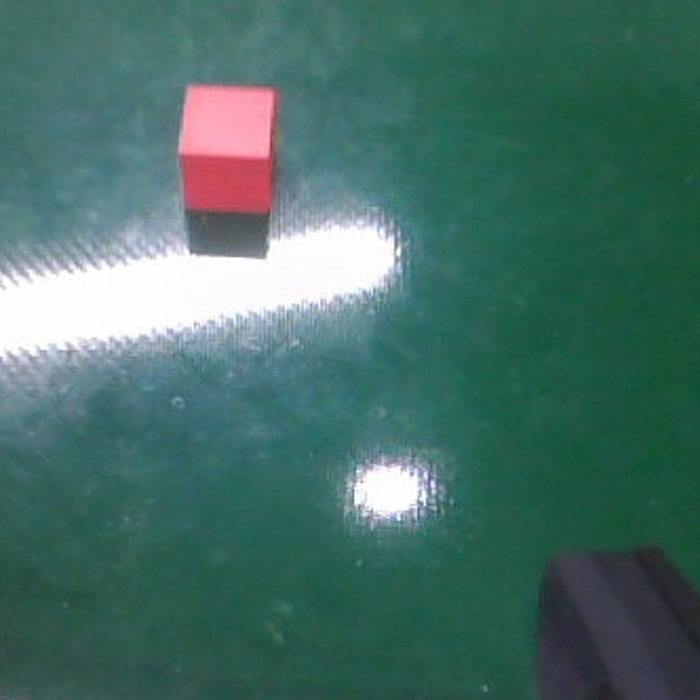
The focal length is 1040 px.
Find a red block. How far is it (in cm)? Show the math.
Pixel: (226, 142)
Edges: (224, 211), (230, 87)
Size in pixels = sqrt((230 - 224)^2 + (211 - 87)^2) = 124 px
Actual size: about 4.8 cm
Depth = focal length * actual size / size in pixels = 1040 * 4.8 / 124 = 40.3 cm
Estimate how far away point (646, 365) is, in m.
0.378
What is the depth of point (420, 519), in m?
0.351
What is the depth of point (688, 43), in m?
0.460
